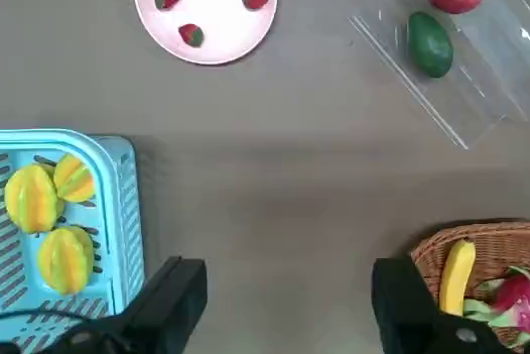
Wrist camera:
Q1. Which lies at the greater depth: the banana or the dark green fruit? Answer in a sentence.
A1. The more distant is the banana.

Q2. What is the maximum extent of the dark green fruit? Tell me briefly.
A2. Around 98 millimetres, longest side.

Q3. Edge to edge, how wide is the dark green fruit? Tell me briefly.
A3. Close to 56 millimetres.

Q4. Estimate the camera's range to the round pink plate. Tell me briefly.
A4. Somewhere near 572 millimetres.

